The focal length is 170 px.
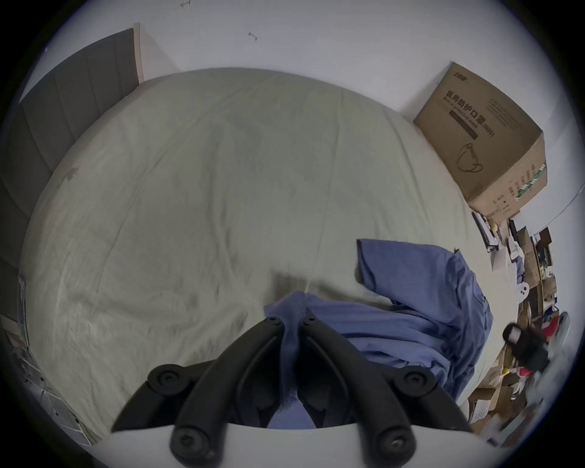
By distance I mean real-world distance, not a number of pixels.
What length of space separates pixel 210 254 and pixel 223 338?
8.7 cm

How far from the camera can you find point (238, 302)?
0.515ft

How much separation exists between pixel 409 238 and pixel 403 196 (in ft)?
0.317

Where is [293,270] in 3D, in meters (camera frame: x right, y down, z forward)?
(0.000, 0.039, 0.184)

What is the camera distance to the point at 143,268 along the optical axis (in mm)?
143

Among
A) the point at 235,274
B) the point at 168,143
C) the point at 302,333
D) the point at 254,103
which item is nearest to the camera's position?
the point at 302,333

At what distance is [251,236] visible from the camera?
0.189 m

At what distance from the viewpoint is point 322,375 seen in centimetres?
6.3

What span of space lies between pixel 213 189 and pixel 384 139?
1.503 feet

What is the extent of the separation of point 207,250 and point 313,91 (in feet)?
1.951

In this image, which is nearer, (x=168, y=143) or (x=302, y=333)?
(x=302, y=333)

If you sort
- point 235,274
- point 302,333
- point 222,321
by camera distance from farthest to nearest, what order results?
point 235,274 > point 222,321 > point 302,333

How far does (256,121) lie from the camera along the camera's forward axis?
29.0 cm

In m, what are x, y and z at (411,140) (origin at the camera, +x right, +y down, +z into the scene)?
(0.435, -0.347, 0.479)

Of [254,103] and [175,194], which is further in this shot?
[254,103]

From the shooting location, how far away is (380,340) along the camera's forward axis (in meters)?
0.145

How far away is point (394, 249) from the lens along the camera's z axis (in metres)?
0.220

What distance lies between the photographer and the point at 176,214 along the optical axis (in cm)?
17.8

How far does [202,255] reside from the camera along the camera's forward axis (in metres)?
0.167

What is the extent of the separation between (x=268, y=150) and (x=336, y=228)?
6.49 inches

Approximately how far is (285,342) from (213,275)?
11.0 centimetres

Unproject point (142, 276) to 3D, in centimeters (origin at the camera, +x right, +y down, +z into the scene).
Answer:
(-16.4, 4.6, 13.9)

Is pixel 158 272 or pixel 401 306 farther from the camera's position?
pixel 401 306
